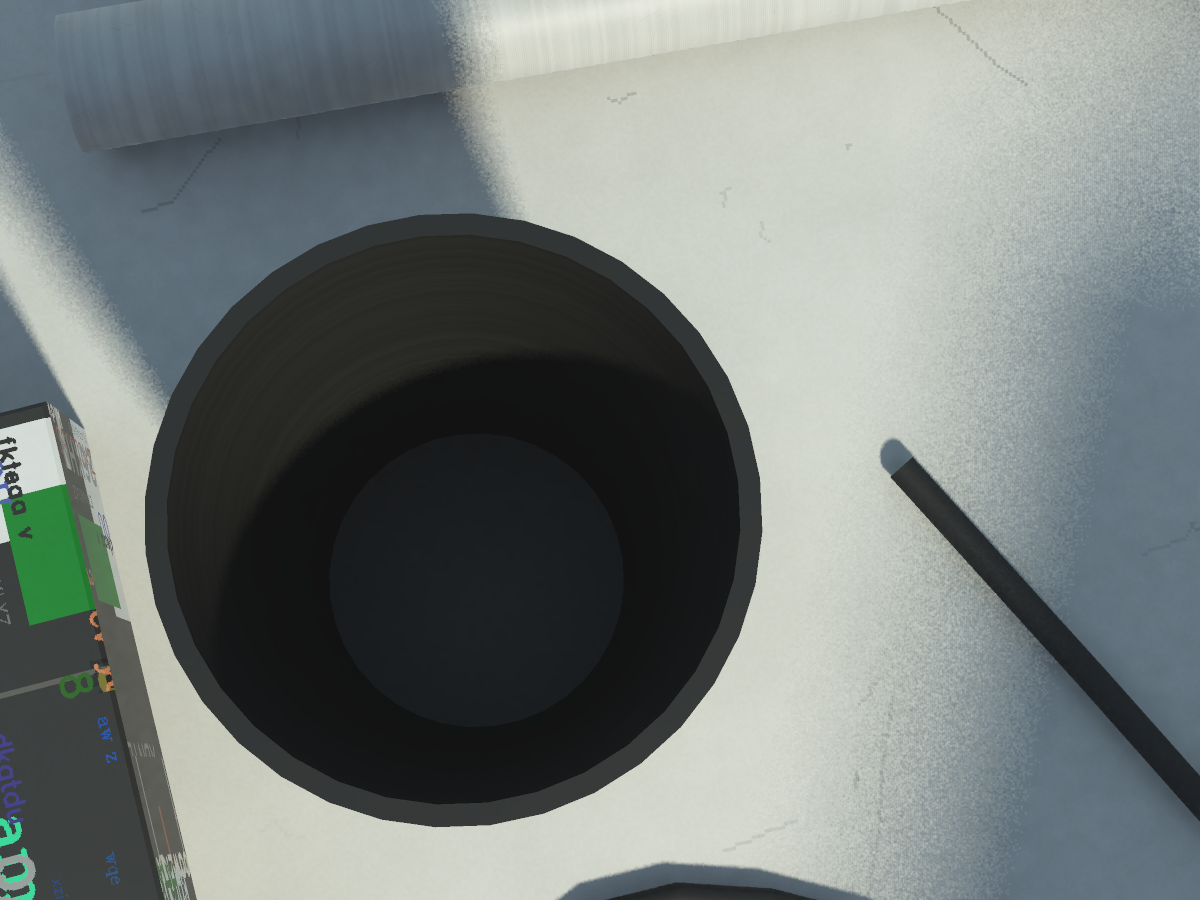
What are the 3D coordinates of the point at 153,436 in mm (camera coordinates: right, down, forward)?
(-81, -2, 434)

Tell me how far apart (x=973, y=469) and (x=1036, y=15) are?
0.09 m

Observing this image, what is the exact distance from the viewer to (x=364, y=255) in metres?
0.33

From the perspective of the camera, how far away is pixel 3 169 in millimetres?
440

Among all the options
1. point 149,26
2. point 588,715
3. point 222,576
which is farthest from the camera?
point 149,26

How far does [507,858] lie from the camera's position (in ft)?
1.40

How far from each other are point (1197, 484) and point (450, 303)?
15.5cm

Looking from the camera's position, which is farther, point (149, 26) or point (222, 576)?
point (149, 26)

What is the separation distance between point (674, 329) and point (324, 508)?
10.6 cm

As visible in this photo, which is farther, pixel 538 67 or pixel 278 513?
pixel 538 67

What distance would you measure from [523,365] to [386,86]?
0.227 feet

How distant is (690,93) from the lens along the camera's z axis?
44.5cm

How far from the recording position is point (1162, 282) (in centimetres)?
44.2

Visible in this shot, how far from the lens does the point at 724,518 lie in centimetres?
33.6

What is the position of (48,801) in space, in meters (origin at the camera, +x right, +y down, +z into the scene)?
(-0.089, 0.057, 0.390)

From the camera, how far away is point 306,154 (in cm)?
44.2

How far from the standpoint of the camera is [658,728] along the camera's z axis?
1.053 feet

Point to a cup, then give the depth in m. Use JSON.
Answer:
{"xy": [453, 520], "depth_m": 0.429}
